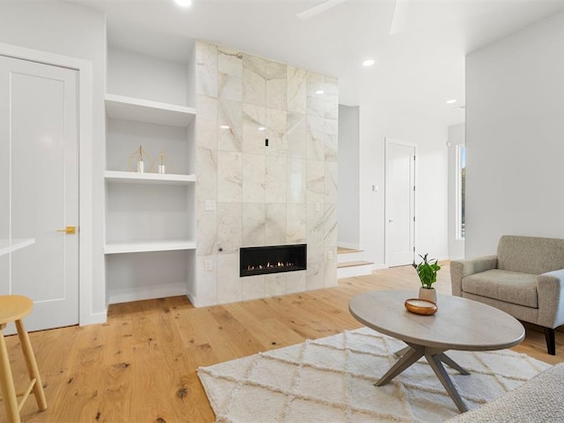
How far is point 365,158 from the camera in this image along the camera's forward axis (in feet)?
18.0

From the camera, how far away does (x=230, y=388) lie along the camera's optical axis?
69.2 inches

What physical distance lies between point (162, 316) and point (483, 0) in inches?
171

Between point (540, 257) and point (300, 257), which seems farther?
point (300, 257)

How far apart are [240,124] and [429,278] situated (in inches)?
106

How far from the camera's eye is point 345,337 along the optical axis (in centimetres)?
246

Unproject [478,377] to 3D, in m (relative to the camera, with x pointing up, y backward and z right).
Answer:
(-1.05, -1.84, 1.24)

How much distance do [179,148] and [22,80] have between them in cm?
161

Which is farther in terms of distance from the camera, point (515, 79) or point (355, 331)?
point (515, 79)

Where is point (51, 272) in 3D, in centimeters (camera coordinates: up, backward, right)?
(-56, -268, -213)

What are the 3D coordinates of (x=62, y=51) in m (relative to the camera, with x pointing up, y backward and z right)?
(1.50, -2.72, -2.05)

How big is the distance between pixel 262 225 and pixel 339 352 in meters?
1.87

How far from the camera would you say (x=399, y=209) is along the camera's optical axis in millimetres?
5886

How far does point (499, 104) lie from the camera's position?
130 inches

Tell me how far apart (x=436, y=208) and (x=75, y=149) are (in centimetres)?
648

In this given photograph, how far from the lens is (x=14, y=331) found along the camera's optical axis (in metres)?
2.57

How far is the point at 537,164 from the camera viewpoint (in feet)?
9.79

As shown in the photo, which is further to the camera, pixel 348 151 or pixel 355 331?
pixel 348 151

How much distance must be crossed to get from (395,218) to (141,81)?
4918 millimetres

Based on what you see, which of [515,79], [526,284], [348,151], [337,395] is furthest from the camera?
[348,151]

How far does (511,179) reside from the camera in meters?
3.20

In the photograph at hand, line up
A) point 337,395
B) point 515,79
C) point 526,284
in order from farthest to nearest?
point 515,79, point 526,284, point 337,395

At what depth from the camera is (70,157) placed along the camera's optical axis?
275cm
